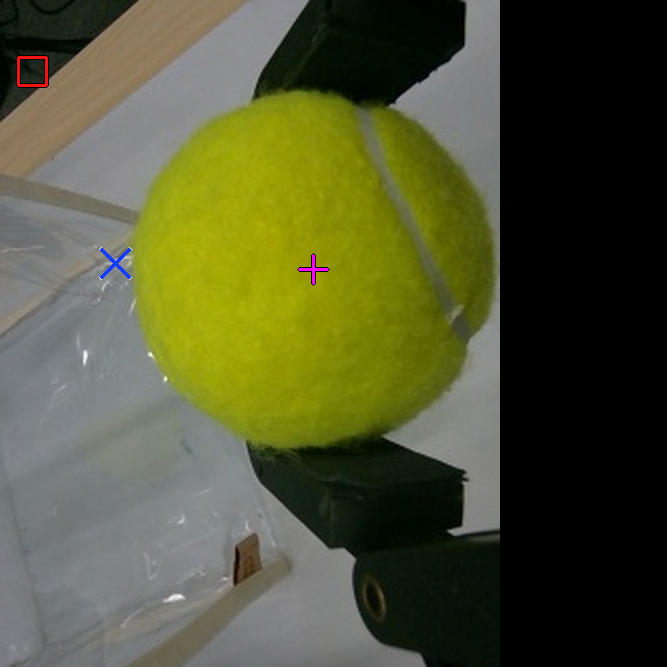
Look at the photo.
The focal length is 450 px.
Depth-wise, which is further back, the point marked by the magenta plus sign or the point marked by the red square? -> the point marked by the red square
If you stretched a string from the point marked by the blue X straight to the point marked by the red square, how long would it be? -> 137.7 cm
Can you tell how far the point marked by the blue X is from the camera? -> 33.9 cm
